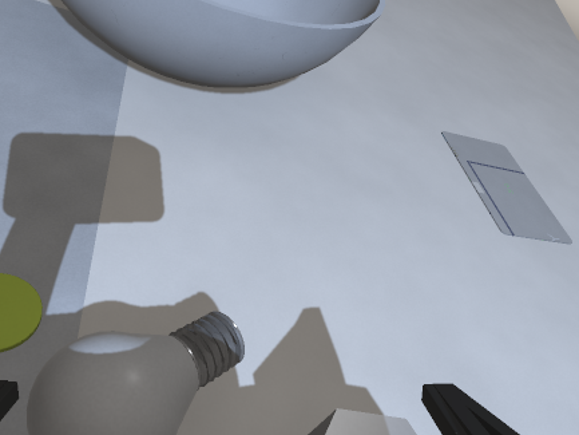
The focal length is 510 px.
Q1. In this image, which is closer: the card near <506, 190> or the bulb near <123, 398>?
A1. bulb

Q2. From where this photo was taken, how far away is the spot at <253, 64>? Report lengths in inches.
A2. 8.4

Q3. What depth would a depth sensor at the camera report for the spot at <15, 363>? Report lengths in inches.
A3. 5.2

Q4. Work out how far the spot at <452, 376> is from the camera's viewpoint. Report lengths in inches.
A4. 7.6

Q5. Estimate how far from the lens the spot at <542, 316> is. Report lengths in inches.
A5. 9.5

